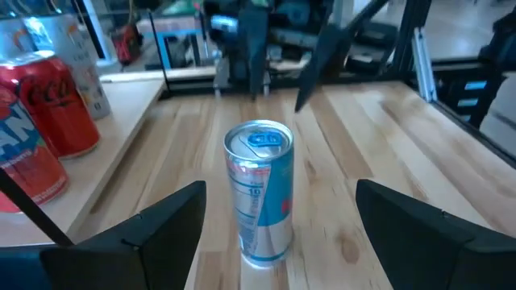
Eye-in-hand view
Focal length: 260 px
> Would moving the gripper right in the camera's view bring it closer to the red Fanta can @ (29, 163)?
no
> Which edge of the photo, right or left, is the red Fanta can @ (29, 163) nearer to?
left
